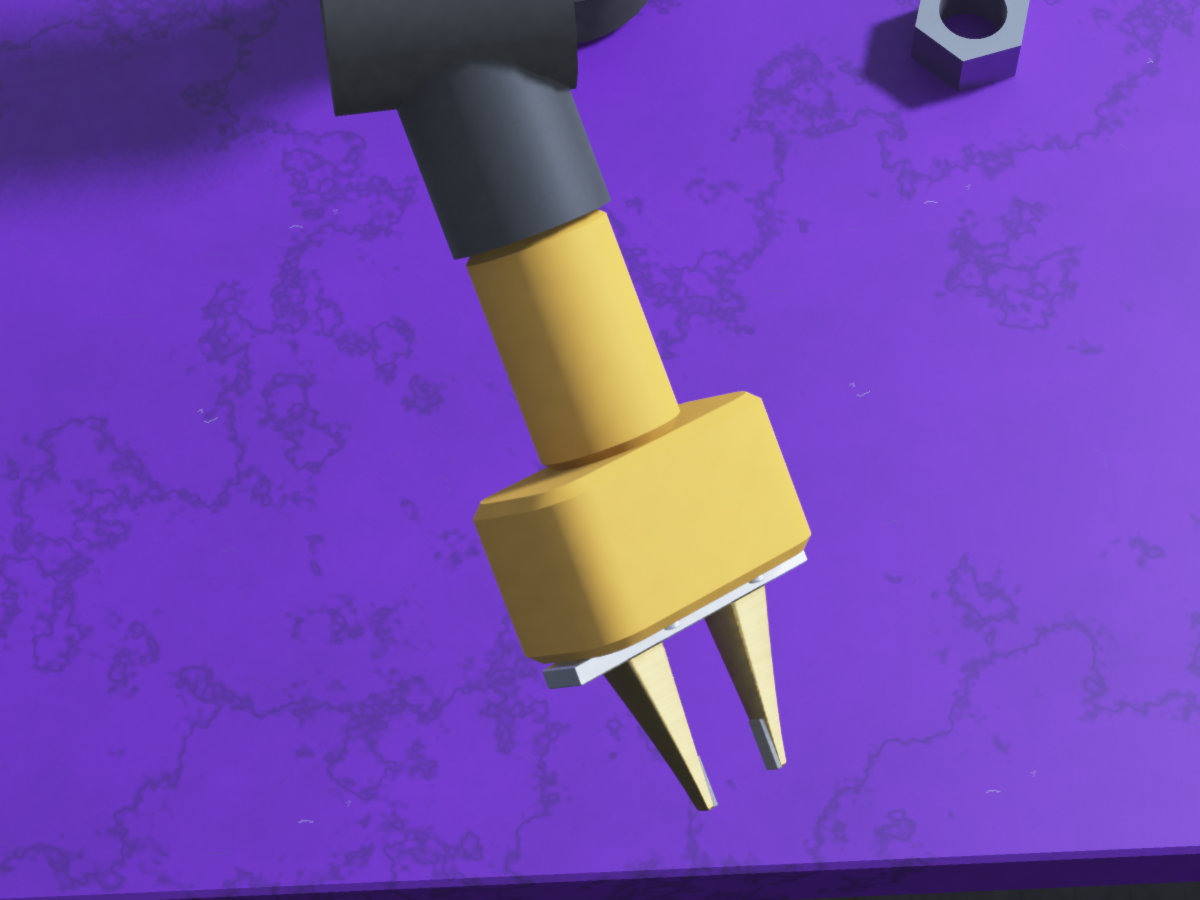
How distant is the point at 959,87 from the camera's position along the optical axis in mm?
1359

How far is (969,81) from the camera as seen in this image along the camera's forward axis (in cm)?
135.7

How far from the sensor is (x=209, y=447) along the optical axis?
4.241 ft

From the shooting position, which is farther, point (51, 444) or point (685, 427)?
point (51, 444)

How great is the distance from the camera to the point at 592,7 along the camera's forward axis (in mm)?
1347

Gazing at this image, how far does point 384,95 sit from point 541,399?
94mm

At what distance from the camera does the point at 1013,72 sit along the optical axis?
1.362m

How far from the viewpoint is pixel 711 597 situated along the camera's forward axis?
3.413 feet

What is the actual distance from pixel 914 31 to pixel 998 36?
0.099ft

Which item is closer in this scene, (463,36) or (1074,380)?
(463,36)

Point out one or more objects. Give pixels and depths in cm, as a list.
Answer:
- nut (965, 53): 134.5 cm

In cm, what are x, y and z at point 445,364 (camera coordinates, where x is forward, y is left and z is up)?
(130.8, 5.4, 3.0)

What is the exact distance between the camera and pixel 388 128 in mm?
1352

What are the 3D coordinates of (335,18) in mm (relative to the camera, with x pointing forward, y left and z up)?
(1004, 71, 115)

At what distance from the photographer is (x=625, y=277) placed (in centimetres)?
104.0

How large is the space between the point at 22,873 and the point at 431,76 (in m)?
0.344

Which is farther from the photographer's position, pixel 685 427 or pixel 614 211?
pixel 614 211

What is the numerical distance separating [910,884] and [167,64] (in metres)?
0.403
